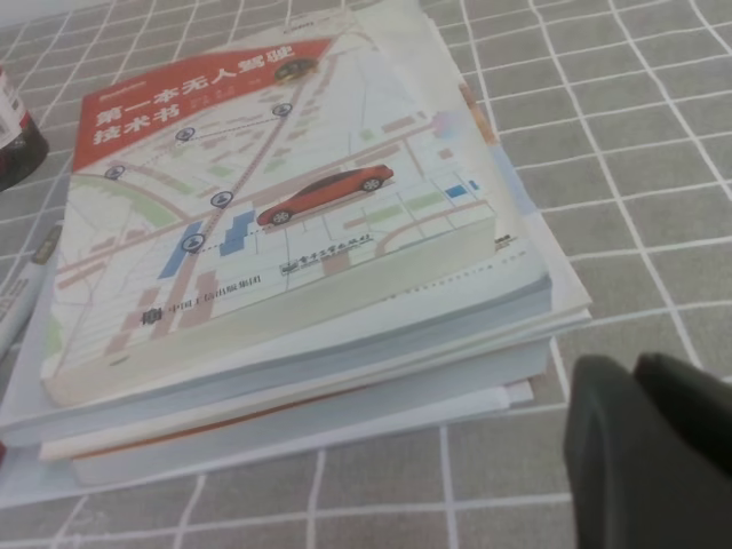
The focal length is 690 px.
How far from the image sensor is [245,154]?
0.332 m

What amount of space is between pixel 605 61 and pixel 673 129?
85 millimetres

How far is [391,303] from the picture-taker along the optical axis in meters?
0.250

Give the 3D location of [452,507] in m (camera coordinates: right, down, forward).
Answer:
(0.034, 0.073, 0.239)

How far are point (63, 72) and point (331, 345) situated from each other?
0.470 metres

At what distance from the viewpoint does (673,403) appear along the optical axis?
99 millimetres

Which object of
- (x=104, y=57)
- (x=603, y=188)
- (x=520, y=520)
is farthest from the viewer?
(x=104, y=57)

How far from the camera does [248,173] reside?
319 millimetres

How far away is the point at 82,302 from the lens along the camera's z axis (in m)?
0.276

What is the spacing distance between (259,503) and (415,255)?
0.108m

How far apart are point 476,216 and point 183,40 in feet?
1.374

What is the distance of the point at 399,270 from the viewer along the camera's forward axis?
0.252m

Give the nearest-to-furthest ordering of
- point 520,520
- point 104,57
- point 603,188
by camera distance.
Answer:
point 520,520 → point 603,188 → point 104,57

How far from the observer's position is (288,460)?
26.7 cm

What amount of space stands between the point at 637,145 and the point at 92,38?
0.496 meters

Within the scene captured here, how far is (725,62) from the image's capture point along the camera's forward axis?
39.8cm

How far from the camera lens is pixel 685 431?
9.7 centimetres

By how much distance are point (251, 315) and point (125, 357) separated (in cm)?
4.7

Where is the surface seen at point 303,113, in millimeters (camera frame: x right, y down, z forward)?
(-25, -90, 347)

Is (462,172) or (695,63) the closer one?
(462,172)

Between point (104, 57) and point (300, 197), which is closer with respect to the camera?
point (300, 197)

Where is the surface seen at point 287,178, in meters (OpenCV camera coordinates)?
(-0.029, -0.051, 0.307)
